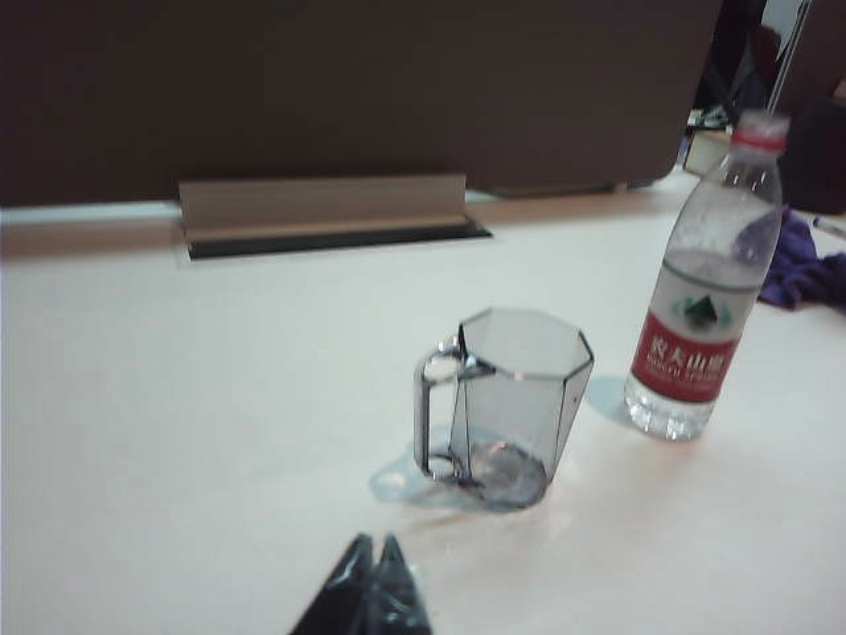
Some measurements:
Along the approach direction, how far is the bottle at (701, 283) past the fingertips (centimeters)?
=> 29.1 centimeters
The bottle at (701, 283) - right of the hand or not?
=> Yes
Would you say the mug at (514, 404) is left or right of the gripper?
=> Right
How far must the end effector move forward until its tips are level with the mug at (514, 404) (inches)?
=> 8.0 inches
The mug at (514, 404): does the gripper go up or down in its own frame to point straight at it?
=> Down
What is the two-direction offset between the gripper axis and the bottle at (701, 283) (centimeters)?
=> 18.0 centimeters to the right and 9.0 centimeters down
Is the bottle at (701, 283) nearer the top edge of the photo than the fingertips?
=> Yes
